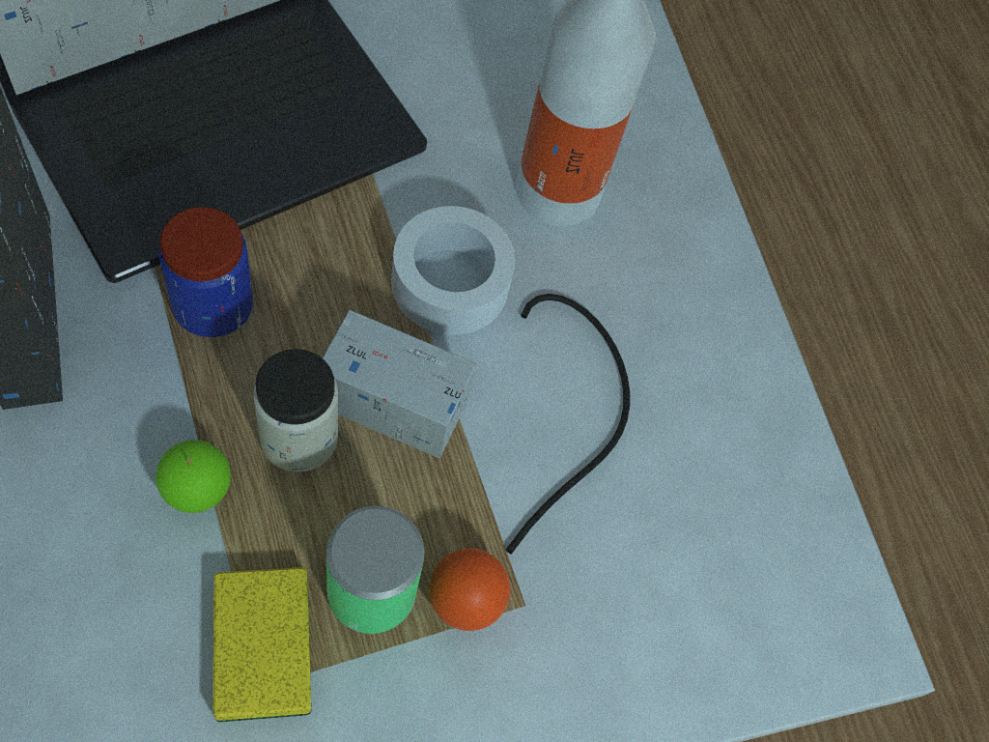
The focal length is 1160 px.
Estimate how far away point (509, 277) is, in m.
1.075
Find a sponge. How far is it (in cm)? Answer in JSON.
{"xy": [261, 644], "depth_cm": 92.0}
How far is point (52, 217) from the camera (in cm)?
110.2
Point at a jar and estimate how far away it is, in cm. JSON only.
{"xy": [206, 271], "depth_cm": 96.6}
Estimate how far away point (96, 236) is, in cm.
108.5
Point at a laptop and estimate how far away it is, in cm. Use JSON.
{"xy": [193, 111], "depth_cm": 116.2}
